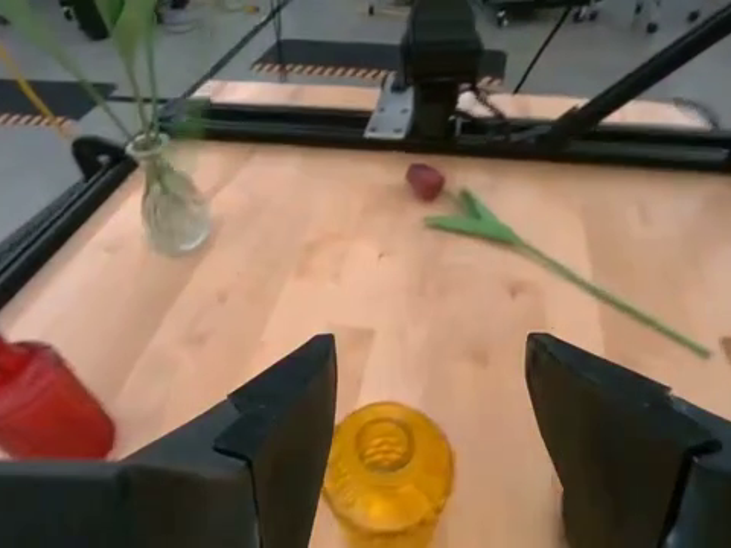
Ranking point (x=510, y=154) and point (x=472, y=335) by distance from the camera, which comes out farther? Reply in plain English.
Farther: point (x=510, y=154)

Compare the depth of point (x=221, y=122) and point (x=681, y=385); which is closer to the camera? Reply in plain English.
That's point (x=681, y=385).

Could you tell me how far apart point (x=2, y=145) and point (x=681, y=385) really are? No need to be exact. Reply in plain English.
About 312 cm.

Which of point (x=134, y=414) and point (x=288, y=387) is at the greater distance from the camera? Reply in plain English.
Point (x=134, y=414) is further.

Guess how far point (x=2, y=145) is from the lens. No need to be exact. Reply in plain English.
Depth: 256 cm.

Between point (x=510, y=154) and point (x=221, y=122), what's the distance? No need to be exact. Reply in plain English.
That's roughly 39 cm.

